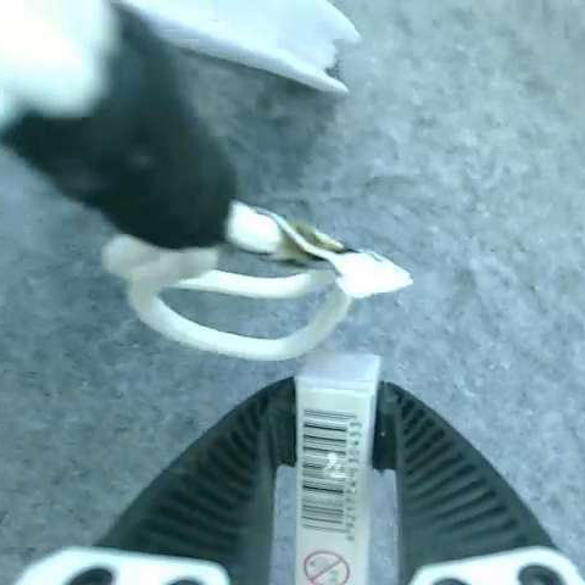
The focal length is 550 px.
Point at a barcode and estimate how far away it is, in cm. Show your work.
Location: (323, 472)
Endpoints: (299, 469), (348, 473)
Span in pixels = √((348 - 299)² + (473 - 469)²) = 49 px
Physical span ≈ 1.1 cm
Depth = focal length × physical span / span in pixels = 550 × 1.1 / 49 = 12.3 cm
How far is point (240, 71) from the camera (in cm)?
20.7
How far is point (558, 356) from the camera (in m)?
0.20
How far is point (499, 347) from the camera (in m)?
0.20
